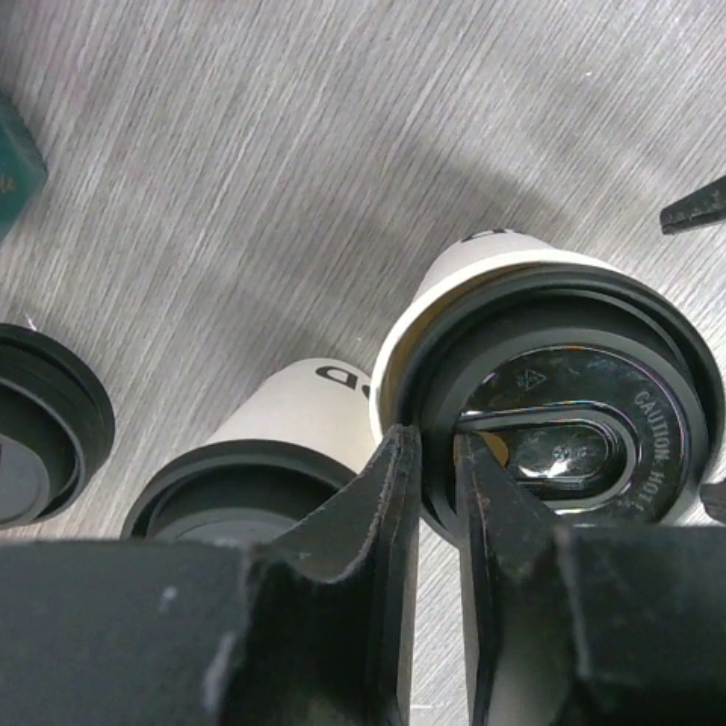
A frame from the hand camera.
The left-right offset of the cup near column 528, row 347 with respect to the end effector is 2.1 centimetres to the right.
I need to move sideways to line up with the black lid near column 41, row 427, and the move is 16.6 centimetres to the left.
